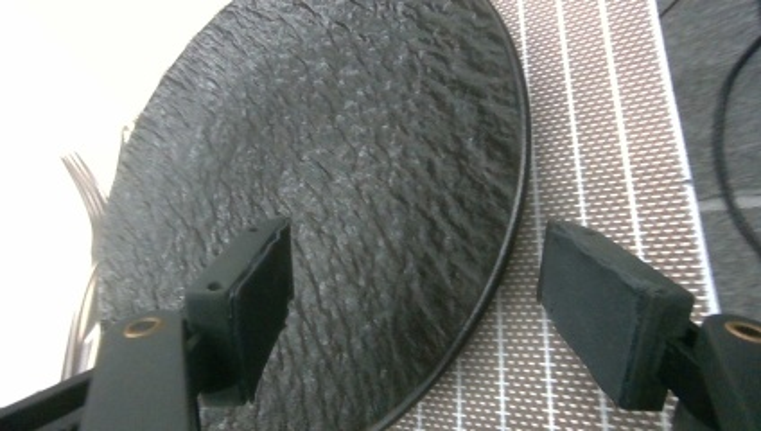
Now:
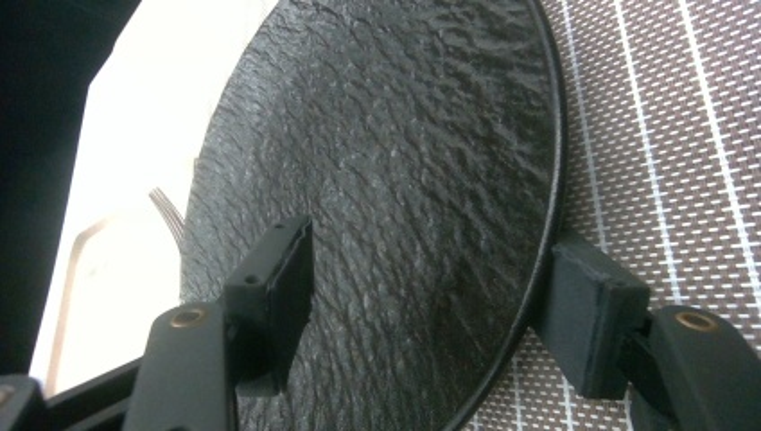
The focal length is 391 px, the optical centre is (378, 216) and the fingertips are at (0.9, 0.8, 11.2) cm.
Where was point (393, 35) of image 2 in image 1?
[372, 45]
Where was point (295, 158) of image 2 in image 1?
[251, 144]
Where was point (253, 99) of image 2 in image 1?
[209, 77]
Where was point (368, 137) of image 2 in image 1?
[336, 135]
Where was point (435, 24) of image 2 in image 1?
[416, 44]
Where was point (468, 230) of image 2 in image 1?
[433, 230]
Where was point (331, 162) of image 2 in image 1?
[293, 153]
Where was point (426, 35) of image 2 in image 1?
[405, 52]
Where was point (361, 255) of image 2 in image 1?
[319, 246]
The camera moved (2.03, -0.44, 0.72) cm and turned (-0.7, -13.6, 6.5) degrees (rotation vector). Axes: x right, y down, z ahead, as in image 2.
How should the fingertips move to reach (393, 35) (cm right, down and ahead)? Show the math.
Same point in image 1: (372, 45)
Lens distortion: small
Without the rotation = (372, 45) rotated by (0.7, 13.6, -6.5) degrees = (446, 32)
Parallax in x = 446 - 393 = 53 px
Pixels from centre = 446 - 378 = 68 px
Depth = (focal length * move right - pixels from centre * move ahead) / parallax = (391 * 2.03 - 68 * 0.72) / 53 = (793.73 - 48.96) / 53 = 744.77 / 53 = 14.1 cm
Right of the camera = (x - centre x) * depth / focal length = (393 - 378) * 14.1 / 391 = 0.5 cm
Down from the camera = (y - centre y) * depth / focal length = (35 - 216) * 14.1 / 391 = -6.5 cm
From the fingertips = (right, down, depth) - fingertips = (0.5, -6.5, 14.1) - (0.9, 0.8, 11.2) = (-0.4, -7.3, 2.9) cm
If I closed now, would that point be between the fingertips? no
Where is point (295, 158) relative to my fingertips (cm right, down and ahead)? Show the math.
Same point in image 1: (251, 144)
Lens distortion: small
Without the rotation = (251, 144) rotated by (0.7, 13.6, -6.5) degrees = (340, 152)
Parallax in x = 340 - 295 = 45 px
Pixels from centre = 340 - 378 = -38 px
Depth = (focal length * move right - pixels from centre * move ahead) / parallax = (391 * 2.03 - (-38) * 0.72) / 45 = (793.73 - (-27.36)) / 45 = 821.09 / 45 = 18.2 cm
Right of the camera = (x - centre x) * depth / focal length = (295 - 378) * 18.2 / 391 = -3.9 cm
Down from the camera = (y - centre y) * depth / focal length = (158 - 216) * 18.2 / 391 = -2.7 cm
From the fingertips = (right, down, depth) - fingertips = (-3.9, -2.7, 18.2) - (0.9, 0.8, 11.2) = (-4.8, -3.5, 7.0) cm
If I closed now, would that point be between the fingertips? no
